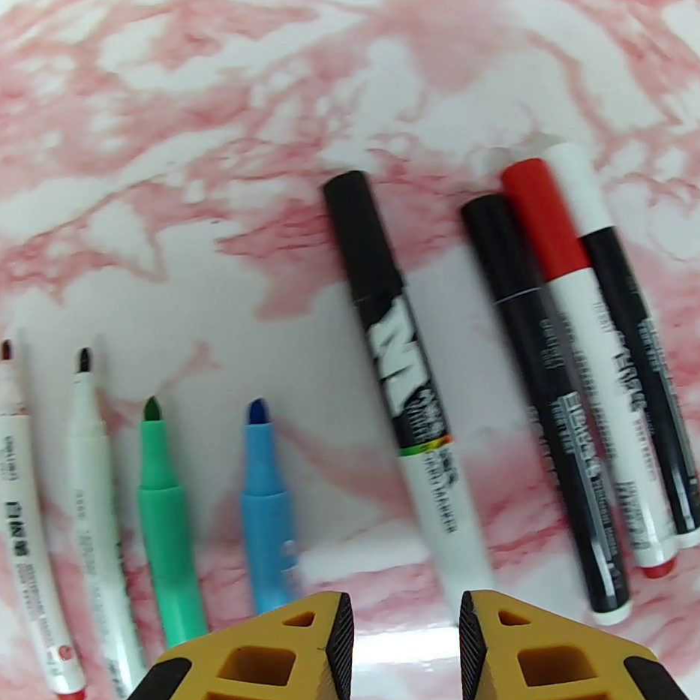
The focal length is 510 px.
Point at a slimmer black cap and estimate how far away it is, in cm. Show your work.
Pixel: (370, 268)
Edge pixels: (336, 242), (383, 228)
Apparent size = √((383 - 336)² + (242 - 228)²) = 49 px
Physical size ≈ 1.4 cm
Depth = focal length × physical size / apparent size = 510 × 1.4 / 49 = 14.6 cm
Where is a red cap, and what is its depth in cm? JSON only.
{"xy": [530, 186], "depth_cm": 14.5}
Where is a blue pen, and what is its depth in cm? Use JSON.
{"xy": [266, 503], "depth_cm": 13.2}
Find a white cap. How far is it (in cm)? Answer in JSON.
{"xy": [566, 160], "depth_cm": 14.9}
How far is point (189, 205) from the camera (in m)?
0.146
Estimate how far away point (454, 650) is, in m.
0.146
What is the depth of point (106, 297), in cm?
14.0
